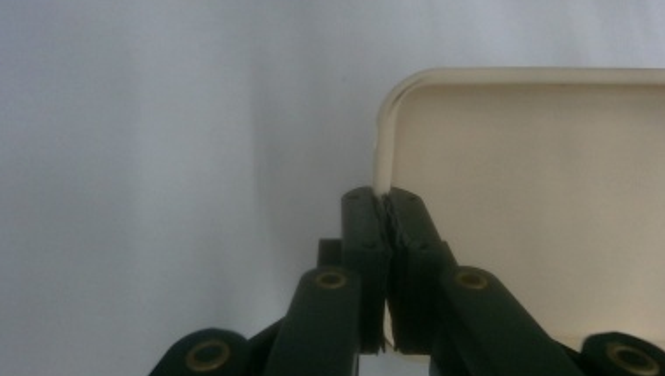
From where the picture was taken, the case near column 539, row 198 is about 12.2cm away.
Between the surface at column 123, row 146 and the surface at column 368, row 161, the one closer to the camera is the surface at column 123, row 146.
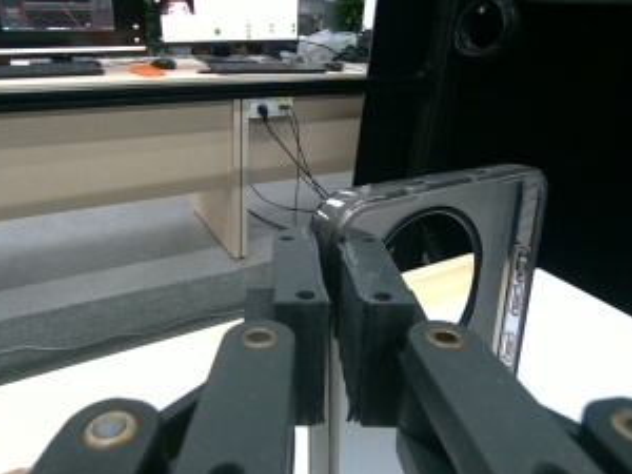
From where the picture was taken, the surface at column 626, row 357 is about 50.9cm away.
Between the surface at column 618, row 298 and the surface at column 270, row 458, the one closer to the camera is the surface at column 270, row 458.
